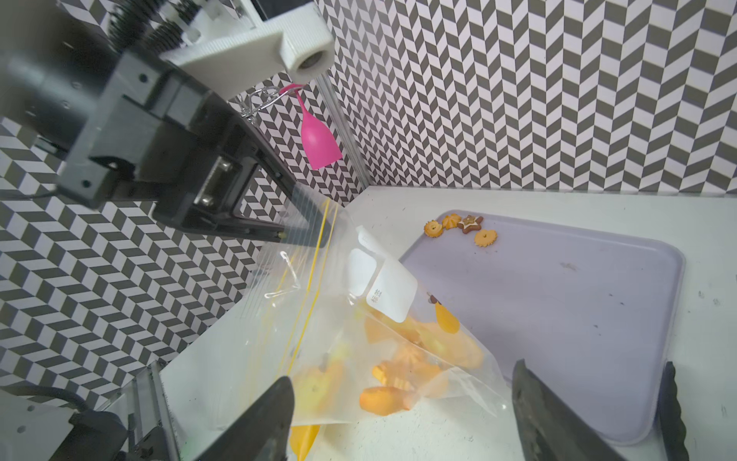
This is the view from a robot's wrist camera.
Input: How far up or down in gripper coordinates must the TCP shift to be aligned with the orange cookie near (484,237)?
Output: 0.125 meters down
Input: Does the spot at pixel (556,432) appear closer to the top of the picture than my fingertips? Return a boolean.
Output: False
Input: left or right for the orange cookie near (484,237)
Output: right
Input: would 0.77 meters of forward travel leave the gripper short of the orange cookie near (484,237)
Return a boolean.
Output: False
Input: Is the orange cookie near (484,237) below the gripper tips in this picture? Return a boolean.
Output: False
